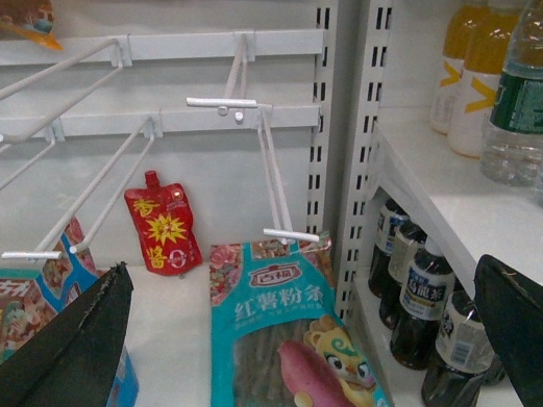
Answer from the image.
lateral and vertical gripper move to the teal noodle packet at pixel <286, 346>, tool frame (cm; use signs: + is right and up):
[2.0, -34.3]
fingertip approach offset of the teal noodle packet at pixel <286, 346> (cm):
25.8
